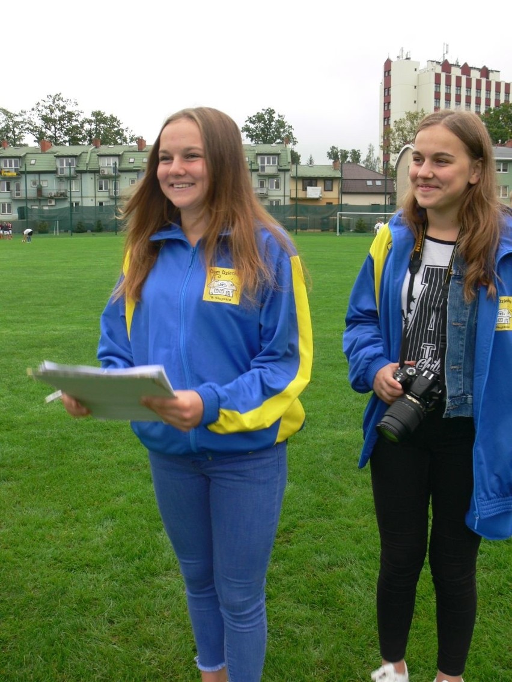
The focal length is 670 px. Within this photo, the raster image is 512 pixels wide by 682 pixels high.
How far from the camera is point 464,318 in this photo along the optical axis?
2.29 m

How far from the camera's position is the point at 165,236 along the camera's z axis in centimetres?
225

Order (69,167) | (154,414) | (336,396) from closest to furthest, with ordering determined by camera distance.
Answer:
(154,414) < (336,396) < (69,167)

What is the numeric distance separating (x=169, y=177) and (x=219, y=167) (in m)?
0.17

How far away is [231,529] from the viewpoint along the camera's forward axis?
2.17m

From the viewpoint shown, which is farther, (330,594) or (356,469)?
(356,469)

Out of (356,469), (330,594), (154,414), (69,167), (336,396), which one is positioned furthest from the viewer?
(69,167)

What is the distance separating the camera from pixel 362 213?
169 ft

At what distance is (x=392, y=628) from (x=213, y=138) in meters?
1.92

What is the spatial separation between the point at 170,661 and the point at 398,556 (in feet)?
3.58

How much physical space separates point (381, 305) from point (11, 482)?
3.15 m

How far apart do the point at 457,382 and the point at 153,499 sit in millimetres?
2594

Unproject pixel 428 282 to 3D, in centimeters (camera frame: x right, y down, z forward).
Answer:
(61, -21, 237)

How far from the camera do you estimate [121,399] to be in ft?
6.03

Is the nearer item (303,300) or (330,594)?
(303,300)

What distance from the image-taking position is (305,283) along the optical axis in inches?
87.6

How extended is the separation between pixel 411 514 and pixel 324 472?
7.43 feet

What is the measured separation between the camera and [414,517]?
2426 millimetres

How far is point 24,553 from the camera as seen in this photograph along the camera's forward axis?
3629mm

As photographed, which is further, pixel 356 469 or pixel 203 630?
pixel 356 469

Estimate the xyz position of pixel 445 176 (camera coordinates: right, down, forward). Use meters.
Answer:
(0.65, -0.57, 2.29)

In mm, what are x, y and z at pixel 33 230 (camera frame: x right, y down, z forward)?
(-17800, -8864, 53281)

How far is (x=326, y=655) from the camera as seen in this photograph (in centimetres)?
283
